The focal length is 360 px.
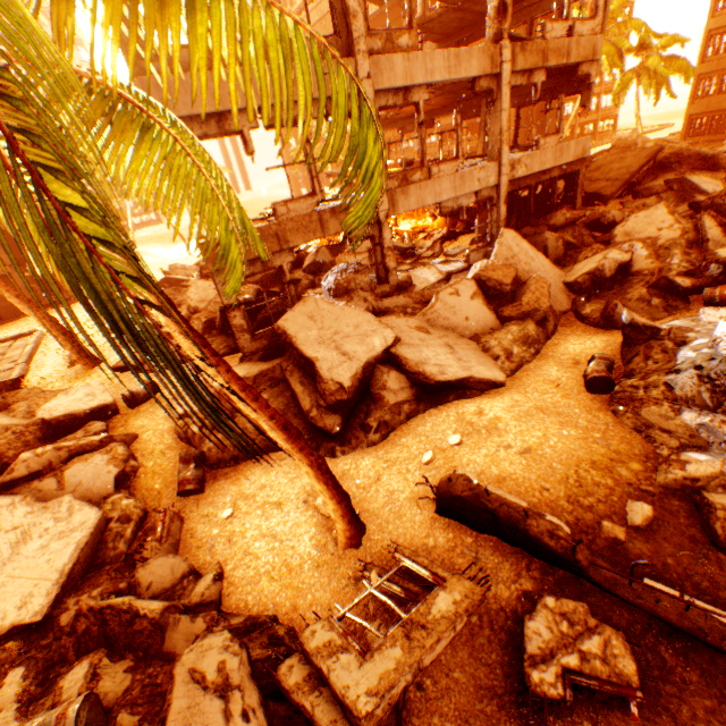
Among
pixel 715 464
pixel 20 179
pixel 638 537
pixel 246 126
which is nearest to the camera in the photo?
pixel 20 179

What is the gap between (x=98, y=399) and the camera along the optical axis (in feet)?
32.5

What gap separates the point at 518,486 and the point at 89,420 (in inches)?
414

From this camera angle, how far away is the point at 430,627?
400 cm

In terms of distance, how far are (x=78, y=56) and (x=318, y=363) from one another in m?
76.0

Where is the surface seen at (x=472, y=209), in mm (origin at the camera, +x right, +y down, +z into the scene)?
(5697, -7999, 18891)

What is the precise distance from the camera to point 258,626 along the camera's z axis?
5.37 meters

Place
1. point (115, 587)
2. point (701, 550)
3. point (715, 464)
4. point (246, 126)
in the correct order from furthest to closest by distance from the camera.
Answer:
point (246, 126) → point (115, 587) → point (715, 464) → point (701, 550)

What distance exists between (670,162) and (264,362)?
20.3 m

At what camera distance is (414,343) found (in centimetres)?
894

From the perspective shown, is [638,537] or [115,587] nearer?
[638,537]

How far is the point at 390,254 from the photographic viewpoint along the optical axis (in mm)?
10945

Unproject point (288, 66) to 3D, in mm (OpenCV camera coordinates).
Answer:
(-538, -2148, 2629)

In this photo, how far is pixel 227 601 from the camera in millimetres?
5875

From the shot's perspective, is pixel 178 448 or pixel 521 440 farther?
pixel 178 448

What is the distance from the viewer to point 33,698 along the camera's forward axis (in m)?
4.82

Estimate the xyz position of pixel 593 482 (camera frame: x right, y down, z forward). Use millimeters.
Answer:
(3783, 1961, 5949)

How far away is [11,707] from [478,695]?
5892 mm

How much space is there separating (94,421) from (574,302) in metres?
13.7

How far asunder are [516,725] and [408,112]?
24.1m

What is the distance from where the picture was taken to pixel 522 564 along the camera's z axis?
4992 millimetres

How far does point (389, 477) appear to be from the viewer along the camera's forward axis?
678cm
